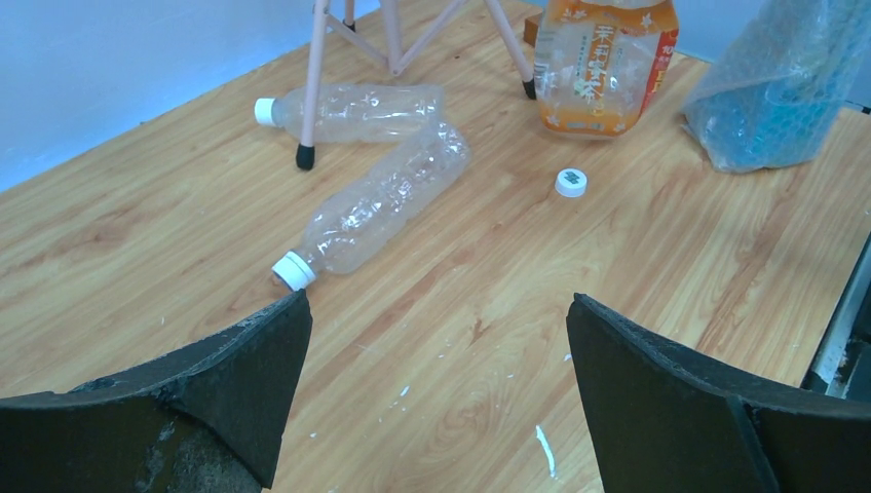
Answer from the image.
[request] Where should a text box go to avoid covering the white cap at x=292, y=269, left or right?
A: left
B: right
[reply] B
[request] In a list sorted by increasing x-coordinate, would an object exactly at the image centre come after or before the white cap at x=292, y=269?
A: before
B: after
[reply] B
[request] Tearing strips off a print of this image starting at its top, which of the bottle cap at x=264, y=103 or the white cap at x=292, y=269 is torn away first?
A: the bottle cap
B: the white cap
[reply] A
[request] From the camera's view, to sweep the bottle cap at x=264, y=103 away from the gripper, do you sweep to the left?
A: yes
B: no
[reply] A
